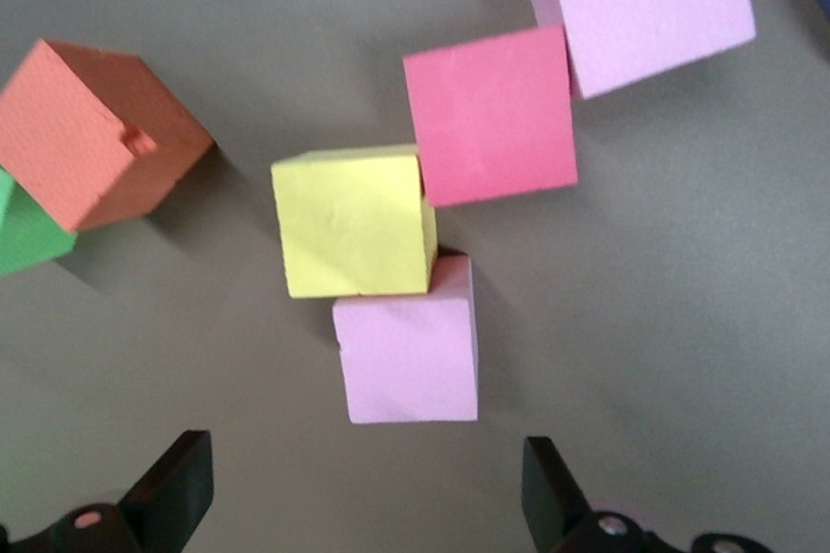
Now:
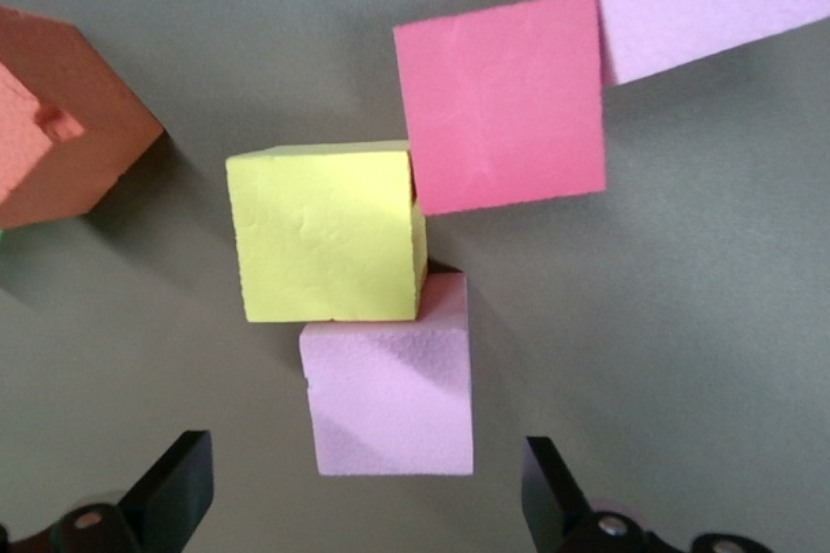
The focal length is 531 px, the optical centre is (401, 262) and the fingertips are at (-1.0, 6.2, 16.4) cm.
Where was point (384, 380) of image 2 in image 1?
[402, 343]
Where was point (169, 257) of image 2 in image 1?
[219, 247]
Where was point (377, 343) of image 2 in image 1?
[396, 312]
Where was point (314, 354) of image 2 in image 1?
[345, 322]
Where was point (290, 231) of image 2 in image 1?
[323, 223]
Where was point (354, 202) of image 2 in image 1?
[374, 198]
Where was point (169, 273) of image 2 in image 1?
[219, 261]
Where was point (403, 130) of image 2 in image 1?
[413, 137]
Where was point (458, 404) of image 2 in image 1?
[463, 362]
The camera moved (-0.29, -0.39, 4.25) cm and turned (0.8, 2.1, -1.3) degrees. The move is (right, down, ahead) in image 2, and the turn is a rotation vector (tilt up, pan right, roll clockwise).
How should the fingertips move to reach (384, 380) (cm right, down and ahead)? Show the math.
In image 1: (402, 343)
Lens distortion: small
Corrected for the turn = (402, 343) rotated by (-0.8, -2.1, 1.3) degrees = (381, 350)
Parallax in y = 350 − 380 = -30 px
Pixels from centre = 350 − 262 = 88 px
Depth = (focal length × move down − pixels from centre × move ahead) ÷ parallax = (531 × (-0.39) − 88 × 4.25) ÷ (-30) = (-207.09 − 374) ÷ (-30) = -581.09 ÷ (-30) = 19.4 cm
Right of the camera = (x − centre x) × depth ÷ focal length = (384 − 401) × 19.4 ÷ 531 = -0.6 cm
Down from the camera = (y − centre y) × depth ÷ focal length = (380 − 262) × 19.4 ÷ 531 = 4.3 cm
From the fingertips = (right, down, depth) − fingertips = (-0.6, 4.3, 19.4) − (-1.0, 6.2, 16.4) = (0.4, -1.9, 3.0) cm
Between the fingers? no
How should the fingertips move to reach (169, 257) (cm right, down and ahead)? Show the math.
In image 1: (219, 247)
Lens distortion: small
Corrected for the turn = (219, 247) rotated by (-0.8, -2.1, 1.3) degrees = (197, 250)
Parallax in x = 197 − 169 = 28 px
Pixels from centre = 197 − 401 = -204 px
Depth = (focal length × move right − pixels from centre × move ahead) ÷ parallax = (531 × (-0.29) − (-204) × 4.25) ÷ 28 = (-153.99 − (-867)) ÷ 28 = 713.01 ÷ 28 = 25.5 cm
Right of the camera = (x − centre x) × depth ÷ focal length = (169 − 401) × 25.5 ÷ 531 = -11.1 cm
Down from the camera = (y − centre y) × depth ÷ focal length = (257 − 262) × 25.5 ÷ 531 = -0.2 cm
From the fingertips = (right, down, depth) − fingertips = (-11.1, -0.2, 25.5) − (-1.0, 6.2, 16.4) = (-10.1, -6.4, 9.1) cm
Between the fingers? no
